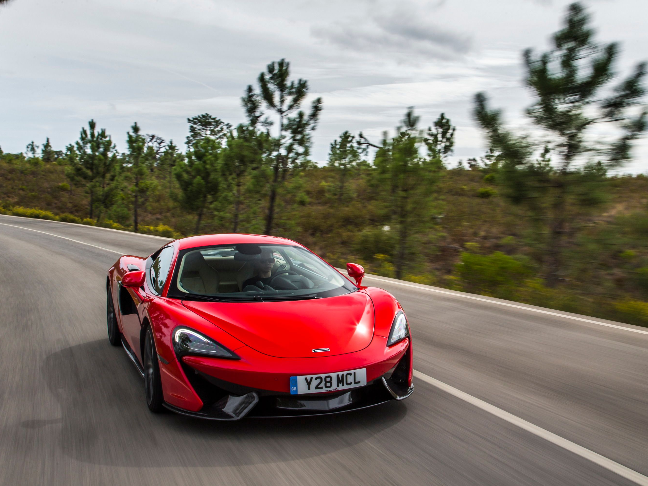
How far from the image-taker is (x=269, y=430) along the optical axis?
10.8 feet

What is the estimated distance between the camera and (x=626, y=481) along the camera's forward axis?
2.74 meters

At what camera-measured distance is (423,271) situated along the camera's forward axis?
18573 mm

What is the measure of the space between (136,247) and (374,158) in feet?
27.7

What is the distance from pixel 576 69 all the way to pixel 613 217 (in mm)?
3637

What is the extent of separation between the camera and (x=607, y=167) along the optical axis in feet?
35.4

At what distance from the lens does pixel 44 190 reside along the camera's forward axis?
63393 mm

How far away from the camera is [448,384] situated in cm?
430

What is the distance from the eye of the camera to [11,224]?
27766 mm

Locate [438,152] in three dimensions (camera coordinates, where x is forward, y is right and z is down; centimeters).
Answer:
(1711, 371, -294)

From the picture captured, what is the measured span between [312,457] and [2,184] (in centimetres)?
7360

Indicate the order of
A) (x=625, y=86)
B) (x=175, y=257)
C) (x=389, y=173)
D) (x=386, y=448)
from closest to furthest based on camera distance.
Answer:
(x=386, y=448)
(x=175, y=257)
(x=625, y=86)
(x=389, y=173)

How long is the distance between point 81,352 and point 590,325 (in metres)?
5.79

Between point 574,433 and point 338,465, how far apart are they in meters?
1.58

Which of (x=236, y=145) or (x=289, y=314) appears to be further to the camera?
(x=236, y=145)

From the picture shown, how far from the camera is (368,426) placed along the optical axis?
3334mm

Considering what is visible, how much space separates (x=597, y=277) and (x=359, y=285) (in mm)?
9473

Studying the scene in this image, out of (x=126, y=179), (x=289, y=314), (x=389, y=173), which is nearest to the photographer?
(x=289, y=314)

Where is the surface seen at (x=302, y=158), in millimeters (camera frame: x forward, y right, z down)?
(21797, -896, -3510)

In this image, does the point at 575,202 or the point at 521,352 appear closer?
the point at 521,352

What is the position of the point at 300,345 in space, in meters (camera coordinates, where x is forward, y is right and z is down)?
(3.26, -0.14, 0.64)

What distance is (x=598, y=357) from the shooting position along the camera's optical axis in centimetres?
506

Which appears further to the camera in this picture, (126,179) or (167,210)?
(167,210)
